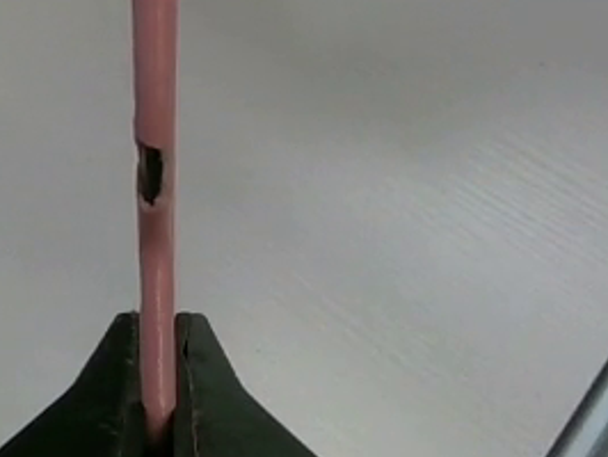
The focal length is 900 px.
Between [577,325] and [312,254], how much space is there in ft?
0.415

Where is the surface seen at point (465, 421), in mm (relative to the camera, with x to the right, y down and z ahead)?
(72, 88, 425)

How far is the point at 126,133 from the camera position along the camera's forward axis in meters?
0.412

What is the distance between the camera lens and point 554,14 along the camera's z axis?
44.9cm

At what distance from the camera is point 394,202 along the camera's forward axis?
0.429 m

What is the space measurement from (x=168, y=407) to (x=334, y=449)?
12.73 inches

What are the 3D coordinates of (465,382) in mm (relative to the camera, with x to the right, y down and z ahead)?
(72, 71, 427)

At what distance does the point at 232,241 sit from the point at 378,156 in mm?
79

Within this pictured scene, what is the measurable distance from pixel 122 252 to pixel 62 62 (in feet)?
0.309

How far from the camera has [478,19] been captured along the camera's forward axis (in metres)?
0.443

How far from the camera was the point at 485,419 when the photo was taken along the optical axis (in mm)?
426

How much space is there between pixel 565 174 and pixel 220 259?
0.548 ft

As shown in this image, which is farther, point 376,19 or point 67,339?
point 376,19

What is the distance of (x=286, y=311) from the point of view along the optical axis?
416 mm

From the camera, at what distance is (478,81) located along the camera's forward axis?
17.33 inches

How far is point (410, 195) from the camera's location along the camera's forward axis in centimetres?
43.0

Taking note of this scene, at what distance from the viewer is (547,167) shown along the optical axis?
17.38 inches

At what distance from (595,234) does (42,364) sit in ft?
0.866

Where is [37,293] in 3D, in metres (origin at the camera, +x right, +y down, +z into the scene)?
(-0.122, 0.030, 0.399)

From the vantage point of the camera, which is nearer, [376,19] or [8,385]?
[8,385]
